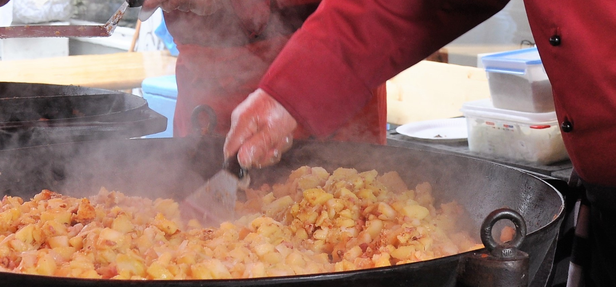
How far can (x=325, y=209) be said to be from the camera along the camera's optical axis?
3.81 feet

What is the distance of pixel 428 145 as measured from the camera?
2700mm

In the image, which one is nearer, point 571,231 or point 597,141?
point 597,141

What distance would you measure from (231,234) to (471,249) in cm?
29

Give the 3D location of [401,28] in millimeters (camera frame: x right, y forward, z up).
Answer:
(150, 1382, 184)

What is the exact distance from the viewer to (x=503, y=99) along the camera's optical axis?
2.40 metres

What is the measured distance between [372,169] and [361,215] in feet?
0.79

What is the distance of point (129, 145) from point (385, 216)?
18.9 inches

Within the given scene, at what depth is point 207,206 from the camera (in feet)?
4.18

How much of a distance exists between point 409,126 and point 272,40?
3.62 ft

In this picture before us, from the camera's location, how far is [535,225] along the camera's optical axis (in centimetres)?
107

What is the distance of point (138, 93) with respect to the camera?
428cm

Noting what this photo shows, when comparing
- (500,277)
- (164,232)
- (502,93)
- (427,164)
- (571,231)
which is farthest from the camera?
(502,93)

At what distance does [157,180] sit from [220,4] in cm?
42

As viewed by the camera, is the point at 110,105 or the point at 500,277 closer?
the point at 500,277

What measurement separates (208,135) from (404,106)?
2.21 m

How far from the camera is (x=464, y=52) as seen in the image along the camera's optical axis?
5143 mm

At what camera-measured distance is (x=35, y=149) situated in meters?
1.33

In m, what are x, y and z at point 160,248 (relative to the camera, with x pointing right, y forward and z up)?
(-0.17, 1.00, -0.12)

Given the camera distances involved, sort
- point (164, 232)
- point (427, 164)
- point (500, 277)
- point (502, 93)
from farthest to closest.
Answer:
point (502, 93) → point (427, 164) → point (164, 232) → point (500, 277)

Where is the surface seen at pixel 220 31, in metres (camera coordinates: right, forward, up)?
(-0.19, 1.86, 0.24)

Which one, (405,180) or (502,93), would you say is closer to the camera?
(405,180)

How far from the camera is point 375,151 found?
4.61ft
